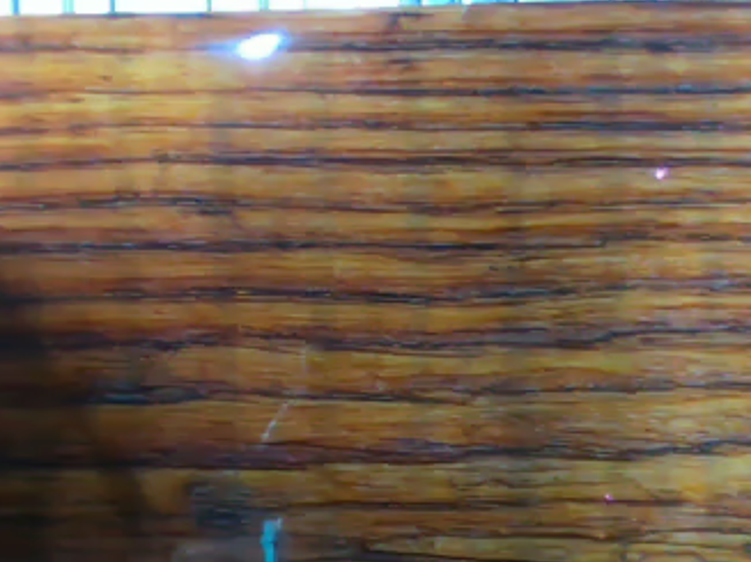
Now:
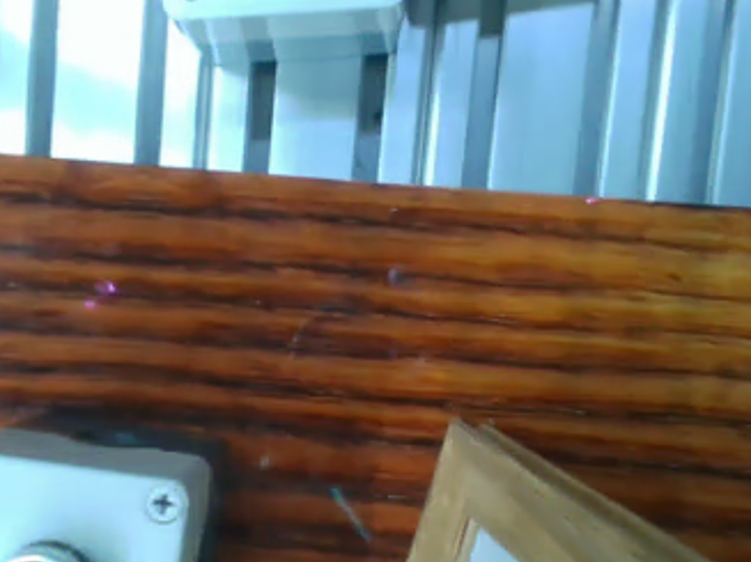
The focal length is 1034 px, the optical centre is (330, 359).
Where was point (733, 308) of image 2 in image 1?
[160, 100]
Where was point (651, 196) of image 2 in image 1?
[76, 7]
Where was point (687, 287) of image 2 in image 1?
[116, 86]
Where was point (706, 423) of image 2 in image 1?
[150, 203]
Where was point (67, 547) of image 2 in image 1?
out of view
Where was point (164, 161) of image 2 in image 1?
out of view
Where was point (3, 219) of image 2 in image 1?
out of view
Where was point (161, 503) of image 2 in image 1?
out of view
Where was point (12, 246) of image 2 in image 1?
out of view
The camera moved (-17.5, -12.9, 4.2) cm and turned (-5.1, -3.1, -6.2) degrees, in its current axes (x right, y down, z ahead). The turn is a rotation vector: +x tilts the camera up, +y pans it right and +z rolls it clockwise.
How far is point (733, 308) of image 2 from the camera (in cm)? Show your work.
Same point in image 1: (160, 100)
Lens distortion: small
Corrected for the turn = (160, 100) rotated by (5.1, 3.1, 6.2) degrees = (248, -12)
Disparity in x = 248 - 733 = -485 px
Pixels from centre = 248 - 330 = -82 px
Depth = (focal length * move right - pixels from centre * move ahead) / disparity = (1034 * (-17.5) - (-82) * 4.2) / (-485) = (-18095 - (-344.4)) / (-485) = -17750.6 / (-485) = 36.6 cm
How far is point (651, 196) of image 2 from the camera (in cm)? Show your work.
Same point in image 1: (76, 7)
Lens distortion: small
Corrected for the turn = (76, 7) rotated by (5.1, 3.1, 6.2) degrees = (172, -118)
Disparity in x = 172 - 651 = -479 px
Pixels from centre = 172 - 330 = -158 px
Depth = (focal length * move right - pixels from centre * move ahead) / disparity = (1034 * (-17.5) - (-158) * 4.2) / (-479) = (-18095 - (-663.6)) / (-479) = -17431.4 / (-479) = 36.4 cm
